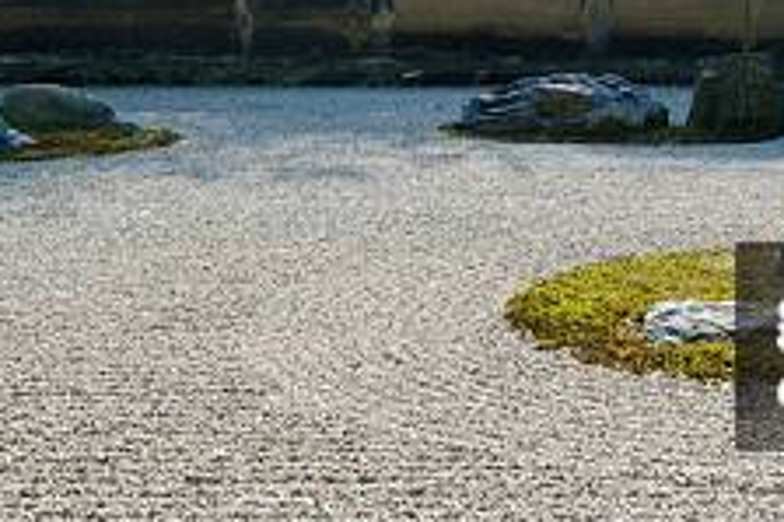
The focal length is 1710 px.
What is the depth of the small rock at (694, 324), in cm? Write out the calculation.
Opposite edges: (641, 321), (736, 321)
True span ≈ 30.5 cm
Span in pixels = 736 - 641 = 95 px
Distance from the camera = focal length × true span / span in pixels = 1710 × 30.5 / 95 = 549.0 cm
